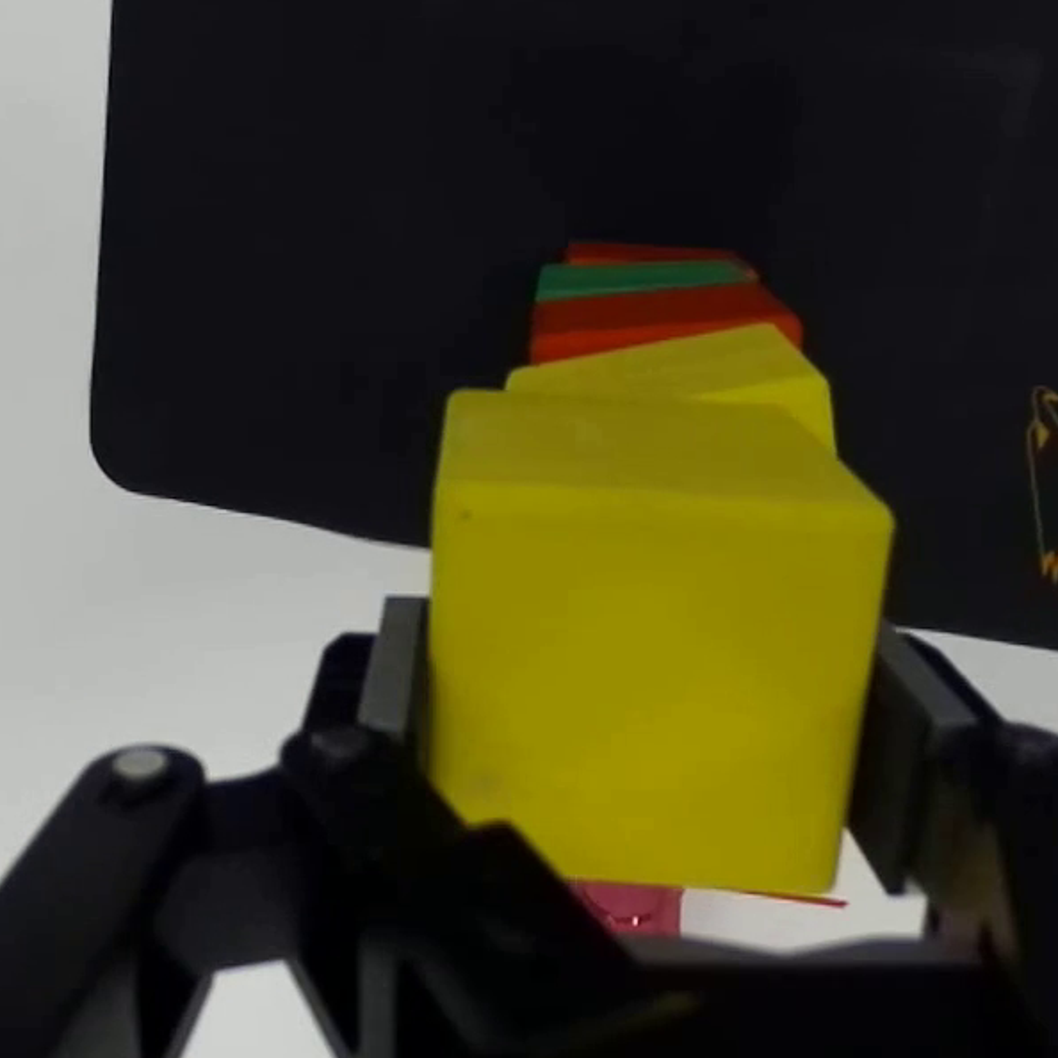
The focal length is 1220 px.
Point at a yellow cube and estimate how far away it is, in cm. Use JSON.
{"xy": [661, 533], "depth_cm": 14.1}
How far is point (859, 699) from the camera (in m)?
0.145
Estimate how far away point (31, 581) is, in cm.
43.8
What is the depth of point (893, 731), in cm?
14.1
